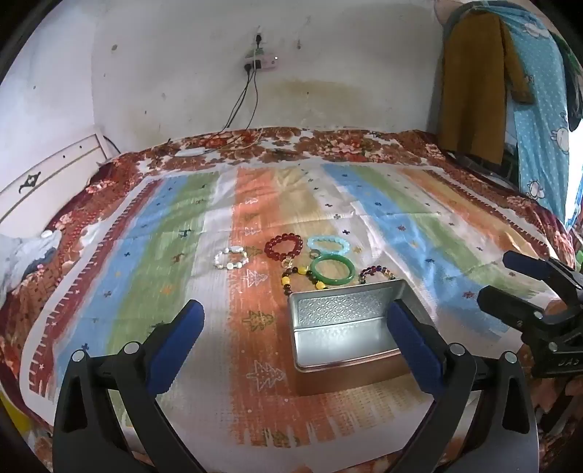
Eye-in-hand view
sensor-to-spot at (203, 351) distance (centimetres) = 23
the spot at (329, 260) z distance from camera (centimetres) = 39
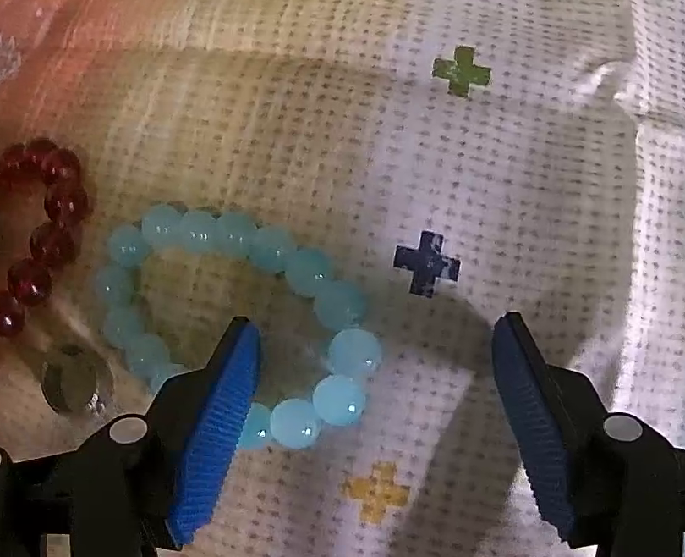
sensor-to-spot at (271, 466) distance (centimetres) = 12
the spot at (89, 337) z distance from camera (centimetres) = 13
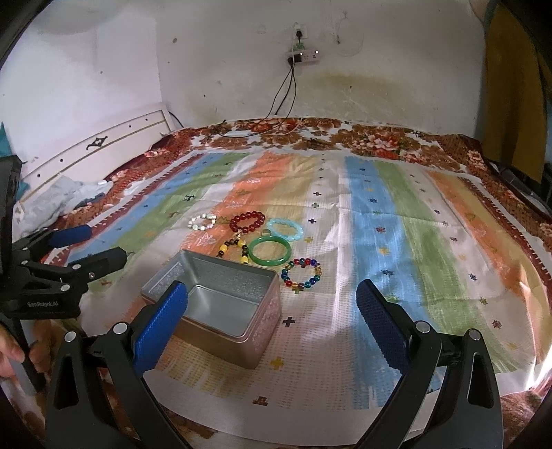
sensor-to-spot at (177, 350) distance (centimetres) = 20
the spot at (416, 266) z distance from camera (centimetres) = 30
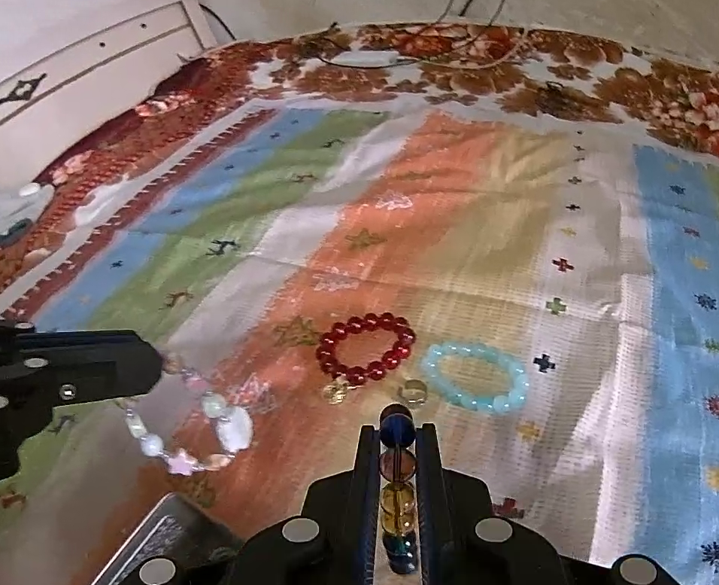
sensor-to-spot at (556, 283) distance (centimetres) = 37
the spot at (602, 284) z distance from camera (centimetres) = 36
